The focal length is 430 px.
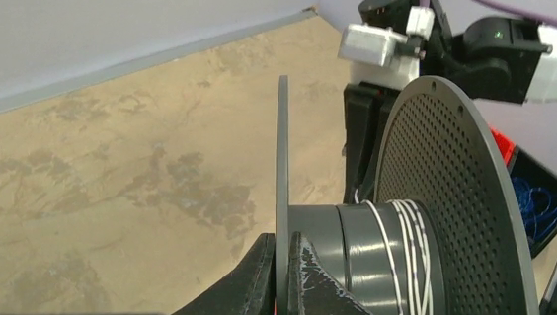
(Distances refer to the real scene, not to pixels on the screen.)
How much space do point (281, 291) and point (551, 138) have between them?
0.87 m

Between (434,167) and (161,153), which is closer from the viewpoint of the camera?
(434,167)

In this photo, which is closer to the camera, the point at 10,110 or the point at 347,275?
the point at 347,275

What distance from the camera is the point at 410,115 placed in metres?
0.19

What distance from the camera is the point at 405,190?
7.61 inches

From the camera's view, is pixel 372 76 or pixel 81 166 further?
pixel 81 166

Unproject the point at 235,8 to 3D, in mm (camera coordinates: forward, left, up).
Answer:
(826, 81, 285)

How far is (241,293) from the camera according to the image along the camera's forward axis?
0.09 m

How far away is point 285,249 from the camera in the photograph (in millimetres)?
118

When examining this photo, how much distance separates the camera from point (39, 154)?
54.5 cm

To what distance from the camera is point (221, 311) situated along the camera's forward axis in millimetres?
78

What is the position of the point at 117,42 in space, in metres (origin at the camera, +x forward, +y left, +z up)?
(0.681, 0.250, 0.178)

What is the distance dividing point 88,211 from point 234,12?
19.22 inches

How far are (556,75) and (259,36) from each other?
601mm

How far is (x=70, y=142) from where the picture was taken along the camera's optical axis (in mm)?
569

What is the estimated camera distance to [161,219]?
53.8 cm

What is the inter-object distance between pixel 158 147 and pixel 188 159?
0.04 meters

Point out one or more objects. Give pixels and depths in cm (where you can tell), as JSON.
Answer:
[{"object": "black spool", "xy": [451, 175], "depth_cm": 15.2}, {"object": "white cable", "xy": [410, 249]}]
